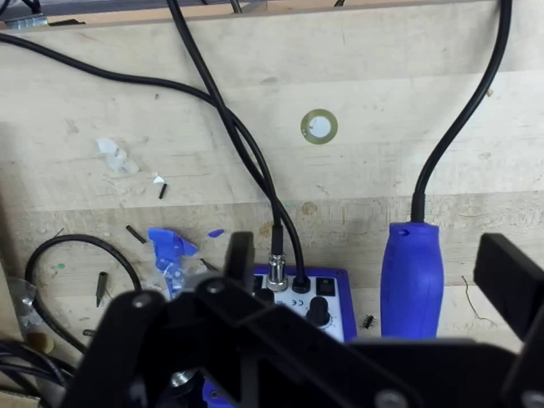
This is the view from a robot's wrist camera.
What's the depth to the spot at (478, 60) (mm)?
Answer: About 273 millimetres.
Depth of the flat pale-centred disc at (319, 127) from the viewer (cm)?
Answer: About 30.3 centimetres.
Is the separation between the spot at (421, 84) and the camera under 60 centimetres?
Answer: Yes.
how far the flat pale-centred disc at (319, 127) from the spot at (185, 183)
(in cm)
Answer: About 11.5 centimetres.
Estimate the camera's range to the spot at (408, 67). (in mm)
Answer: About 278 millimetres.
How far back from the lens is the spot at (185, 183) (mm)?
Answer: About 334 millimetres.
